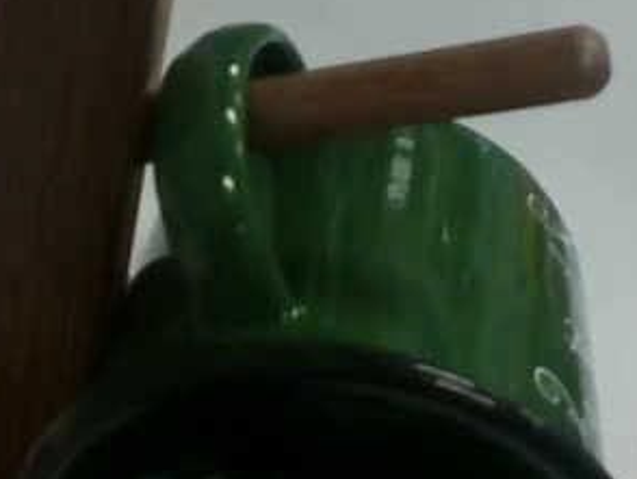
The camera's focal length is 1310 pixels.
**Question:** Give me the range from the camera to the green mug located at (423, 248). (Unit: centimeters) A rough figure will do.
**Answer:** About 19cm

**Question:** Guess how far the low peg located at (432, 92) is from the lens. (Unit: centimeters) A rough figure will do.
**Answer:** About 17cm

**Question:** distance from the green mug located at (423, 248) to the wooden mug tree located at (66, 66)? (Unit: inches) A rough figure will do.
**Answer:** About 2in

